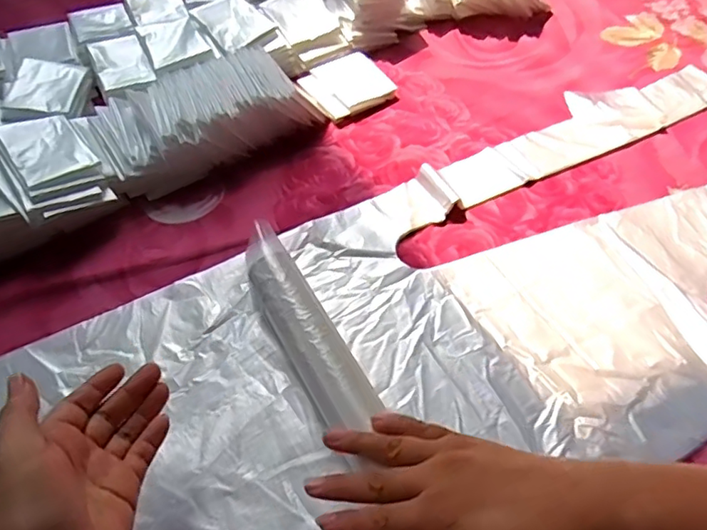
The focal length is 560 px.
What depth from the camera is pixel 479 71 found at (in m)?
0.62

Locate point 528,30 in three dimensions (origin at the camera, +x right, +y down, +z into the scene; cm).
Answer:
(20.2, -27.1, 65.5)

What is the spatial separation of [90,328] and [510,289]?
1.111ft

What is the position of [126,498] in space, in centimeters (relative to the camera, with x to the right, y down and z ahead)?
(-12.3, 12.6, 30.0)

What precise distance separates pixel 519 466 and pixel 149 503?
233 mm

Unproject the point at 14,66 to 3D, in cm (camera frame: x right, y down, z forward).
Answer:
(-34.4, -20.1, 56.1)

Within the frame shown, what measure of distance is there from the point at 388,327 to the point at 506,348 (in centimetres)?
9.0

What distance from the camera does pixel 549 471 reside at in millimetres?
302

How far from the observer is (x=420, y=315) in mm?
445

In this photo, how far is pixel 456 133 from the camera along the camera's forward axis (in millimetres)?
563

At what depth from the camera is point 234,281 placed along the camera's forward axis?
18.29 inches

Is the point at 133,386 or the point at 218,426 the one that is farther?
the point at 218,426

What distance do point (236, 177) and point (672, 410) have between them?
0.41m

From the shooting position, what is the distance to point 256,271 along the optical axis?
0.43 meters

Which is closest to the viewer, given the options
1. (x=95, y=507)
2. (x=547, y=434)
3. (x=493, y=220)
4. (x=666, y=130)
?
(x=95, y=507)

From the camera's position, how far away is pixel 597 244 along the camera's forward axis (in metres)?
0.48

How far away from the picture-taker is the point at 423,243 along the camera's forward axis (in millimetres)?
487

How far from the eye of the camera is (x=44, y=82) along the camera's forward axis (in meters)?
0.55

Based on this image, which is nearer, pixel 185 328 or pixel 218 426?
pixel 218 426

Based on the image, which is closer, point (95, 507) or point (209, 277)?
point (95, 507)

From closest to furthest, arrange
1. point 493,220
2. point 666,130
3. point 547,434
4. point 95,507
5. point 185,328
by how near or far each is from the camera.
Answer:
1. point 95,507
2. point 547,434
3. point 185,328
4. point 493,220
5. point 666,130

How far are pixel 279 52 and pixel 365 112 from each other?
0.12 meters

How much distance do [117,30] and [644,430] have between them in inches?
24.27
